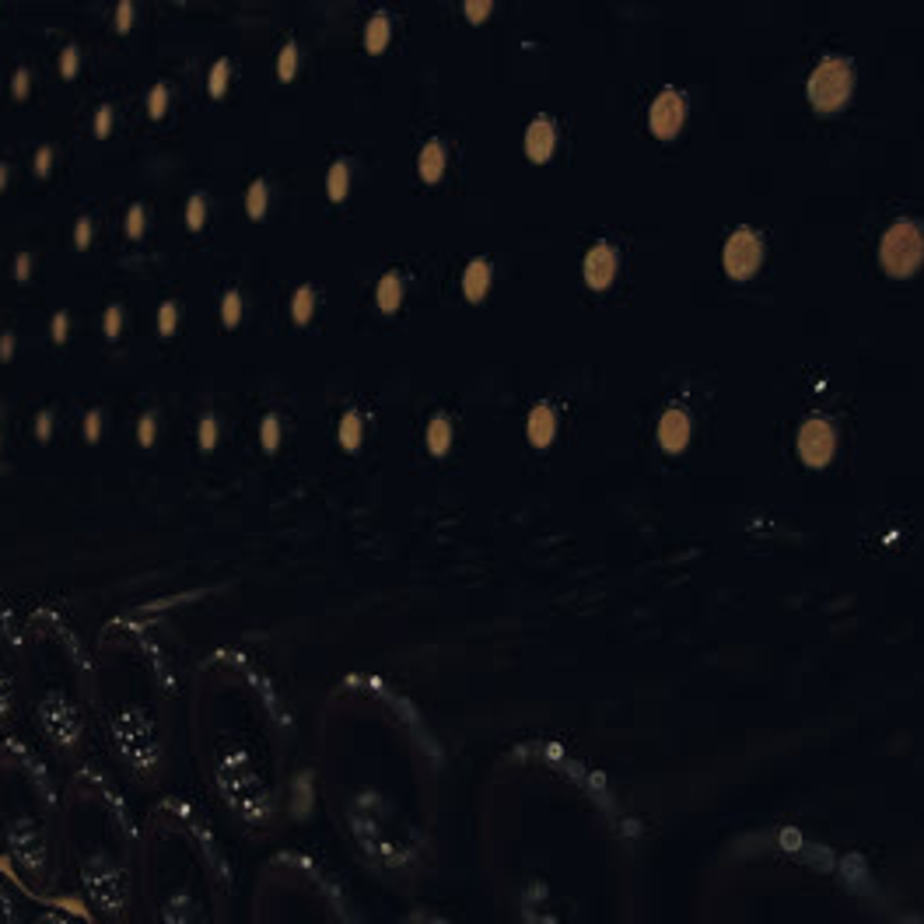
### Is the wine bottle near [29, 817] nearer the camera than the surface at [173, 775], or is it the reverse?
The surface at [173, 775].

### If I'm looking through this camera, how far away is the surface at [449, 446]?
72.1 centimeters.

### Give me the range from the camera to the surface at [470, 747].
51.7 centimeters.

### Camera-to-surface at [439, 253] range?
74.5 centimeters.

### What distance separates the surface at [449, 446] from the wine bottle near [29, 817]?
27.9 centimeters.

